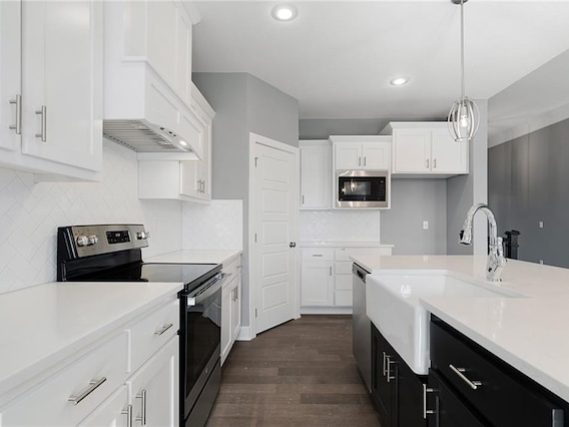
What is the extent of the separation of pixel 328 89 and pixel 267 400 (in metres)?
3.22

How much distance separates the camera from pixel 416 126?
14.4 ft

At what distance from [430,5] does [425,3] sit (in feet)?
0.16

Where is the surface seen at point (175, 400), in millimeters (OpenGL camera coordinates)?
(-469, -808, -1438)

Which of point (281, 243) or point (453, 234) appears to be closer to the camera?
point (281, 243)

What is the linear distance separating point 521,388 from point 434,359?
47 cm

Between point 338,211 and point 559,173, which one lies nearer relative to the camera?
point 338,211

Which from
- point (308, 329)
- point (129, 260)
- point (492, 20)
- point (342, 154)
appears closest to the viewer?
point (129, 260)

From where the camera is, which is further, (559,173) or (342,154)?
(559,173)

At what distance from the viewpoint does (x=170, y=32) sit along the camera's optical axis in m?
1.91

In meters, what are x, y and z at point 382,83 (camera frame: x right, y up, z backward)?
(1.09, 1.44, -3.69)

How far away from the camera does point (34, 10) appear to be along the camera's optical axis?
3.29 ft

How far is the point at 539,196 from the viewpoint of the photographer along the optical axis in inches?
244

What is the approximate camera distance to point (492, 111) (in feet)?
17.0

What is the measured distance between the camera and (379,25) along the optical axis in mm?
2612

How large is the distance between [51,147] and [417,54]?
10.1 ft

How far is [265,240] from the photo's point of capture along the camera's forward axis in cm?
361

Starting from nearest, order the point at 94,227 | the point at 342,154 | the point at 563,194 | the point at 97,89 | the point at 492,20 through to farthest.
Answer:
the point at 97,89, the point at 94,227, the point at 492,20, the point at 342,154, the point at 563,194

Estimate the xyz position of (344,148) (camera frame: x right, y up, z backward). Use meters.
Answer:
(0.80, 0.86, -4.43)

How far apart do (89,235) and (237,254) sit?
1483mm

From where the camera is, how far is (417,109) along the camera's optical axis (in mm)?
4497

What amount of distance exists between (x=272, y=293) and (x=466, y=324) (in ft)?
9.68

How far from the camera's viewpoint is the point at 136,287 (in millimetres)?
1388
